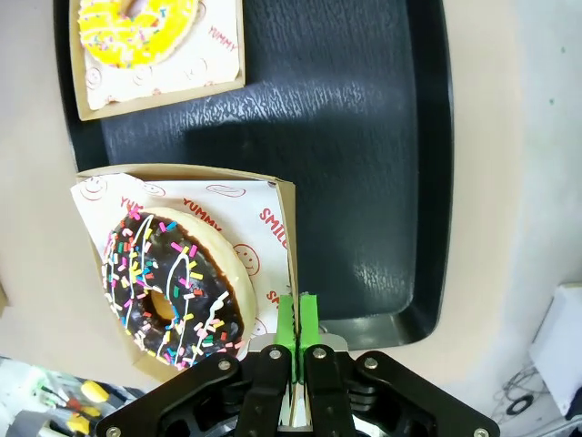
Which is the far one, the dark chocolate sprinkled donut near <174, 286> or the spot at pixel <452, 252>?
I'd go with the spot at pixel <452, 252>.
Which is the far one, the spot at pixel <563, 164> or the spot at pixel <75, 374>?
I'd go with the spot at pixel <563, 164>.
Which is the far one, the spot at pixel <237, 55> or the spot at pixel <346, 269>?
I'd go with the spot at pixel <346, 269>.
Which is the far one, the spot at pixel <64, 272> or the spot at pixel <553, 140>?
I'd go with the spot at pixel <553, 140>.
Find the distance between the dark chocolate sprinkled donut near <174, 286> and the spot at pixel <452, 252>. [centimetres]
Approximately 23.1 cm.
